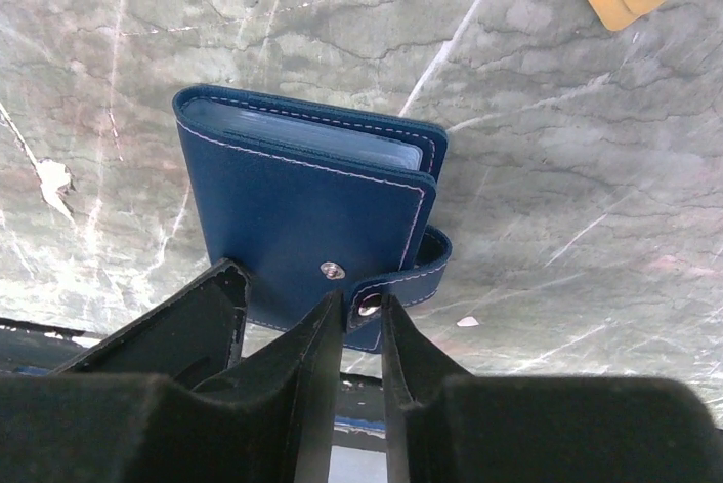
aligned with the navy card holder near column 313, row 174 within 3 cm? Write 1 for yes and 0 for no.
0

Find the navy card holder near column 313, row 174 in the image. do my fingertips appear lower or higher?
lower

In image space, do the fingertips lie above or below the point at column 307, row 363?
above

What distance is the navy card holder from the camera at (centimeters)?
12.1 cm

